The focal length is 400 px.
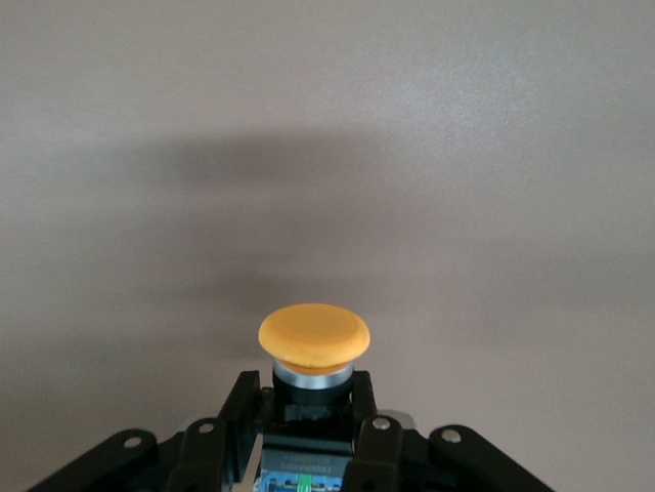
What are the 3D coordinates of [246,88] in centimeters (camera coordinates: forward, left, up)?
(23.7, 5.0, 9.6)

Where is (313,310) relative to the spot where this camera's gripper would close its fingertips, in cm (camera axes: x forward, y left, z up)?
(-1.1, -0.5, 3.6)

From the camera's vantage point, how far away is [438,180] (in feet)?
0.809

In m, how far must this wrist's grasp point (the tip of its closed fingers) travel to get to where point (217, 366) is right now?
0.153

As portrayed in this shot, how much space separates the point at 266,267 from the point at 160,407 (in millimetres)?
149

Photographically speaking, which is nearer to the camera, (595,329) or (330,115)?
(330,115)

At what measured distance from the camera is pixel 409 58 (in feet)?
0.747

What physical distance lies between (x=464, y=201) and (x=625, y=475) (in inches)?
9.97

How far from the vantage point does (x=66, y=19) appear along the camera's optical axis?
0.232m

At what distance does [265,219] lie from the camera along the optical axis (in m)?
0.260

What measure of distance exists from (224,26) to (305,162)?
0.296 feet

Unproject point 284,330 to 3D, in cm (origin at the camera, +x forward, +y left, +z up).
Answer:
(13.9, 1.6, -2.9)

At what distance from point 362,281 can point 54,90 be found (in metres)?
0.229

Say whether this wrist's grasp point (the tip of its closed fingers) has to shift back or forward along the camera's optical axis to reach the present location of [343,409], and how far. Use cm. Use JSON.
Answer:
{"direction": "back", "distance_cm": 2.0}

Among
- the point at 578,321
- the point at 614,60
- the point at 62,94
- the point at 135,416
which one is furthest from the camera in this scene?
the point at 135,416

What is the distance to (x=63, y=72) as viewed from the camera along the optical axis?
0.241 metres

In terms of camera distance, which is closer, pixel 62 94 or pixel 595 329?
pixel 62 94

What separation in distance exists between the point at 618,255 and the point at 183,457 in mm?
276

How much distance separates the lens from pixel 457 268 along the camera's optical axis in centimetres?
26.2

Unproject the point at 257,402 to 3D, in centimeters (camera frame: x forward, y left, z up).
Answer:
(15.0, 2.8, -5.9)

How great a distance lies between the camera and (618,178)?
240 mm

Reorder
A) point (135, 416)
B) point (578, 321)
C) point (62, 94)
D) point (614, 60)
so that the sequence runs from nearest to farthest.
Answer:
point (614, 60)
point (62, 94)
point (578, 321)
point (135, 416)

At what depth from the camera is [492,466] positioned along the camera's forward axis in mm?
95

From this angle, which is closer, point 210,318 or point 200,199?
point 200,199

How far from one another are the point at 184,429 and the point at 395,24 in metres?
0.225

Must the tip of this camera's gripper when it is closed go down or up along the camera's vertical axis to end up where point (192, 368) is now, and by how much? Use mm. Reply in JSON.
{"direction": "down", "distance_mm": 31}

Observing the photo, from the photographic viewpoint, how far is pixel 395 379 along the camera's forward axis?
0.949ft
